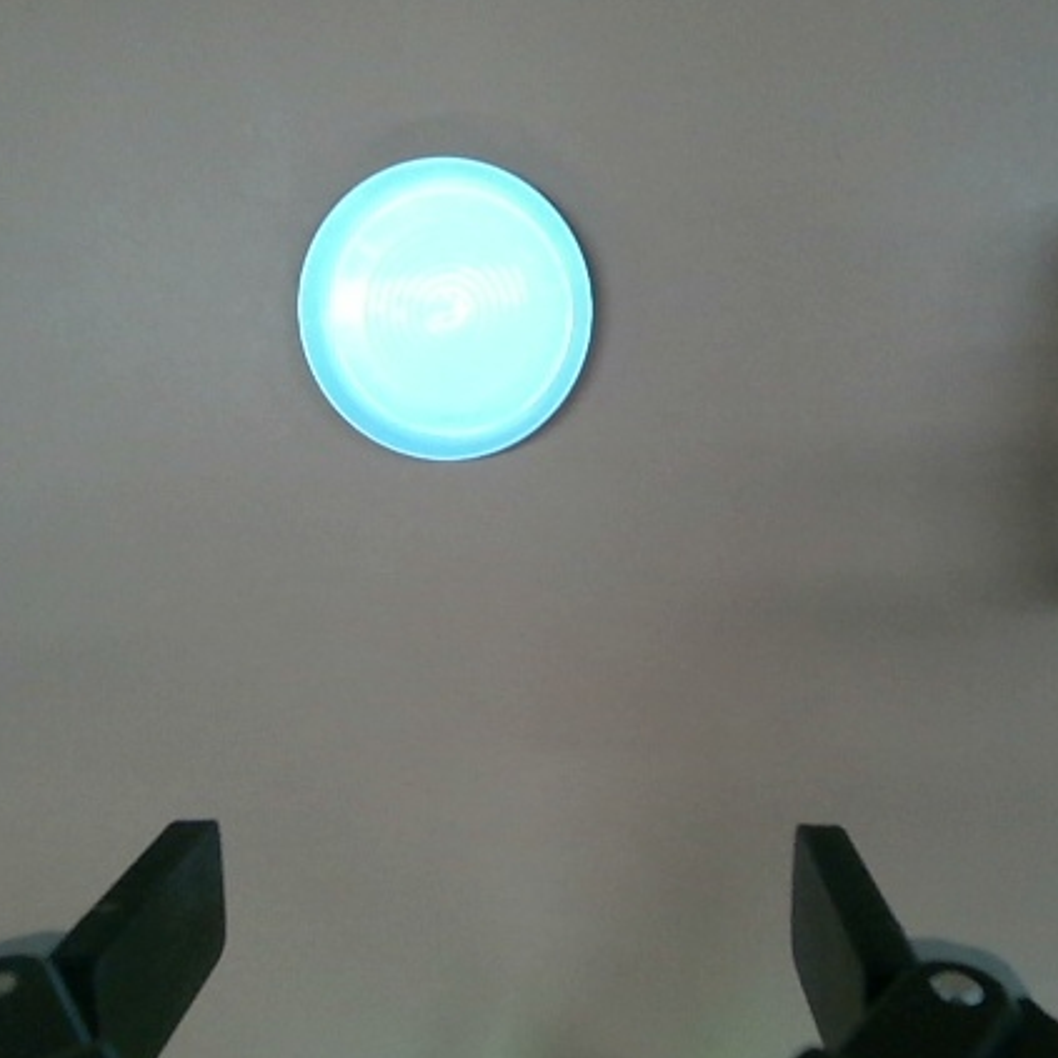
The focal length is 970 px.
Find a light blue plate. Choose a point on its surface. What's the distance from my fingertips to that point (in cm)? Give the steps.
Where the fingertips would meet: at (507, 879), depth ≈ 16.4 cm
Light blue plate: at (446, 301), depth ≈ 61.2 cm
Forward = object depth - fingertip depth = 61.2 - 16.4 = 44.8 cm
Right of the fingertips ≈ -6.7 cm
Down from the fingertips ≈ -19.6 cm
Straight-line distance = √(forward² + right² + down²) = √(44.8² + (-6.7)² + (-19.6)²) = 49.4 cm
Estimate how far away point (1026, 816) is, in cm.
64.5
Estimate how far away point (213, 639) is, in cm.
66.7
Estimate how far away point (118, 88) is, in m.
0.613
